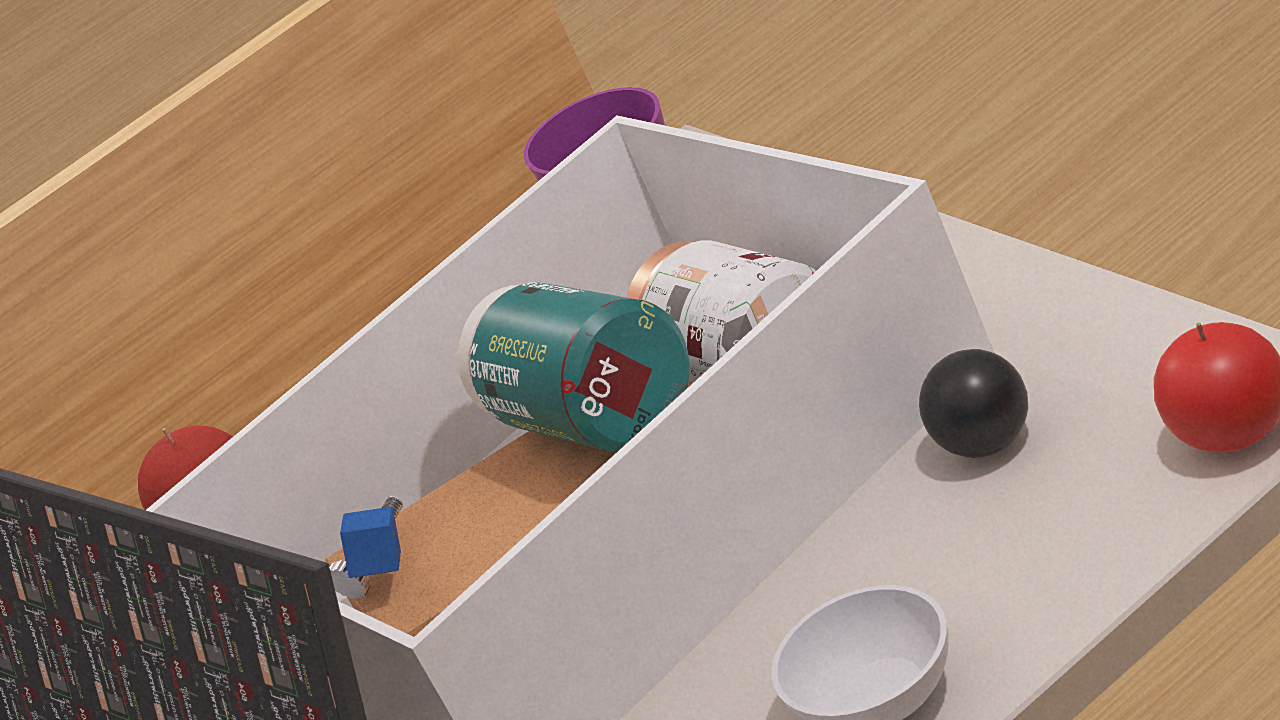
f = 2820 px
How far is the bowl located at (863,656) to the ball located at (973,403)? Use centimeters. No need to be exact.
Approx. 15 cm.

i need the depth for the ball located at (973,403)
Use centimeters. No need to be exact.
Approx. 144 cm.

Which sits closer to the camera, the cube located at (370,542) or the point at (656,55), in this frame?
The cube located at (370,542).

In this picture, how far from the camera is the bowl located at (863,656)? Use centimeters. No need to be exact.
Approx. 138 cm.

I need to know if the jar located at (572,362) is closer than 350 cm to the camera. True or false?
True.

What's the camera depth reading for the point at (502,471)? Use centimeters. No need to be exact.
Approx. 156 cm.

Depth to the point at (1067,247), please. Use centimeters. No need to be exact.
Approx. 289 cm.

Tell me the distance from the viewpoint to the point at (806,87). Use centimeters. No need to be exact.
Approx. 338 cm.

